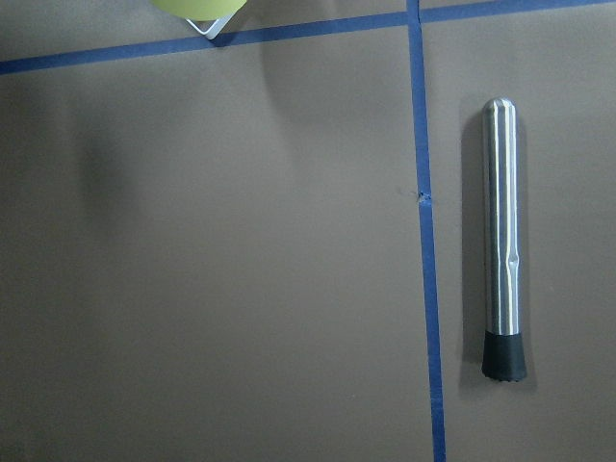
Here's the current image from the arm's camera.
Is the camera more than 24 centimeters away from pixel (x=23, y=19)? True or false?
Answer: true
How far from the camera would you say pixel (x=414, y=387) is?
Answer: 36.6 centimeters
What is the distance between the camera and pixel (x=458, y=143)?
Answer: 33.9 centimeters
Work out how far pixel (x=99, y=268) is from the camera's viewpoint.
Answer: 37.3 centimeters
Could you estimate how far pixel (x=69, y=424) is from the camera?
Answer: 39.3 centimeters
